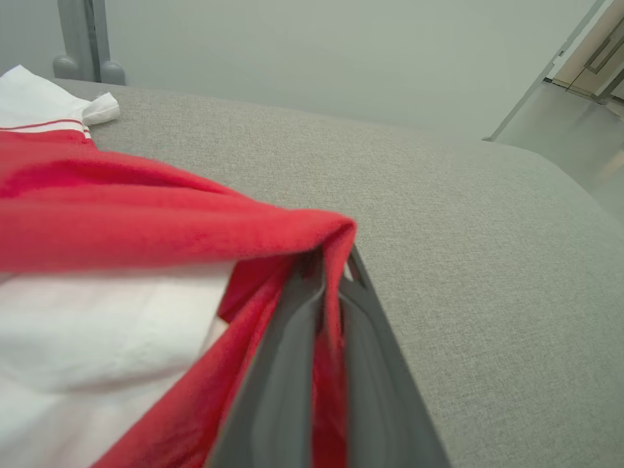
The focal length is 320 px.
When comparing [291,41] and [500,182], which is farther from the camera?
[291,41]

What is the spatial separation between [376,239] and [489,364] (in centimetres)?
11.2

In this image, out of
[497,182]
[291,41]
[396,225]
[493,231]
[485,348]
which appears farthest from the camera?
[291,41]

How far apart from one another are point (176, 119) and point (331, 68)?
43.7cm

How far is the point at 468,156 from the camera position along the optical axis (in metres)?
0.427

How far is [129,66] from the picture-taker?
531 mm

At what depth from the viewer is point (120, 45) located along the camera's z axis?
50.4 cm

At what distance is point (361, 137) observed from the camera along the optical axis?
363 mm

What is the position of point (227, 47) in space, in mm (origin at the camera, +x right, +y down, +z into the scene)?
(-148, -329, 544)

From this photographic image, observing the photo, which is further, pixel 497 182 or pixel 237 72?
pixel 237 72

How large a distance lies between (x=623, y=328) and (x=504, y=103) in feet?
2.240

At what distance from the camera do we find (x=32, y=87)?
0.799 ft

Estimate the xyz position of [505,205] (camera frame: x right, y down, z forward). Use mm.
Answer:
(225, -34, 362)

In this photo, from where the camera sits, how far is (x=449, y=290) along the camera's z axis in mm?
234

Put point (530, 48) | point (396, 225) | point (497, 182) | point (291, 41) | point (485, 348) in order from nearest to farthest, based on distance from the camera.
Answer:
1. point (485, 348)
2. point (396, 225)
3. point (497, 182)
4. point (291, 41)
5. point (530, 48)

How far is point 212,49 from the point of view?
542mm

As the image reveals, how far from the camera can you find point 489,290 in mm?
250

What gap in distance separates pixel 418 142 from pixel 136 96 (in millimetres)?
319

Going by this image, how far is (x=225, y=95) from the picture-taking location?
0.610 m

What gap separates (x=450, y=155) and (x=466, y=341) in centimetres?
27.4

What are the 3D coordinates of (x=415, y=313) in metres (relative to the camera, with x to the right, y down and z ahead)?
(0.068, 0.052, 0.210)

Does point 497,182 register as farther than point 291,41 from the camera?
No

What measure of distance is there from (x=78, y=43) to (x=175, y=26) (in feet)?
0.499
